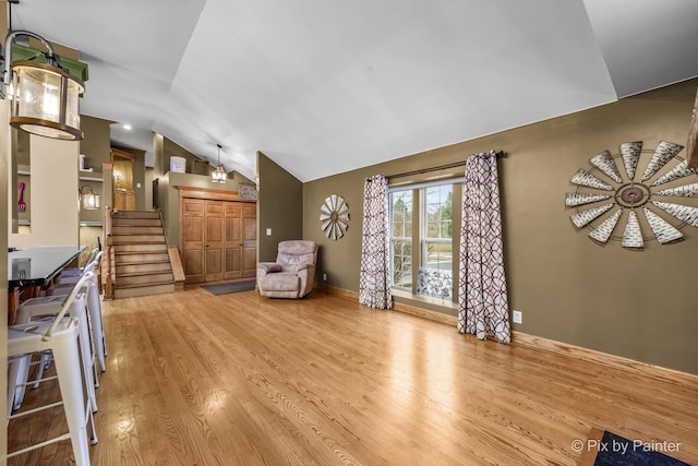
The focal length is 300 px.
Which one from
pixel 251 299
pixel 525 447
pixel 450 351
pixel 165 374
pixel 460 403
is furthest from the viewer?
pixel 251 299

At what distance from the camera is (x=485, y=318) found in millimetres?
3234

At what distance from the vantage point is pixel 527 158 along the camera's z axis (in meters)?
3.06

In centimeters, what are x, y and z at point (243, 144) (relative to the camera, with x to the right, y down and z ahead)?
(-216, -181, 609)

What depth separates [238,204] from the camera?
7238 millimetres

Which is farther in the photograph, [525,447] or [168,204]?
[168,204]

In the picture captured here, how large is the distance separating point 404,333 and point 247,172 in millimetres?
5997

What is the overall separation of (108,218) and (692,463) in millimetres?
8135

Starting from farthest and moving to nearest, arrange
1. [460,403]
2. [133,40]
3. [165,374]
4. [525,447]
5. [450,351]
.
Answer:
[133,40] > [450,351] > [165,374] > [460,403] > [525,447]

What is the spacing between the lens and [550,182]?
2914 millimetres

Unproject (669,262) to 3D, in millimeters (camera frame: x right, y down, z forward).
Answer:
(2503, 230, 2322)

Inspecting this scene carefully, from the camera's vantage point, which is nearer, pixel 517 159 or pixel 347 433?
pixel 347 433

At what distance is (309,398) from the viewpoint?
2057 mm

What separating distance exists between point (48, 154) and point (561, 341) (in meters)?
6.38

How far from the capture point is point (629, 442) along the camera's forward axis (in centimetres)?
163

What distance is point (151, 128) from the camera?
24.9ft

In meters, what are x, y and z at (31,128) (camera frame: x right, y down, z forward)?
(-1.99, -0.65, 1.85)

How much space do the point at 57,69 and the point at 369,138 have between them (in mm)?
3203

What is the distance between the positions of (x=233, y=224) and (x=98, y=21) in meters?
4.32

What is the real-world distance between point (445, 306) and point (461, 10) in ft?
10.1

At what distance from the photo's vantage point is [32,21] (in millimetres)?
3639

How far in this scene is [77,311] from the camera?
1.68 metres

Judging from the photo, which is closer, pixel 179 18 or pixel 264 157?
pixel 179 18
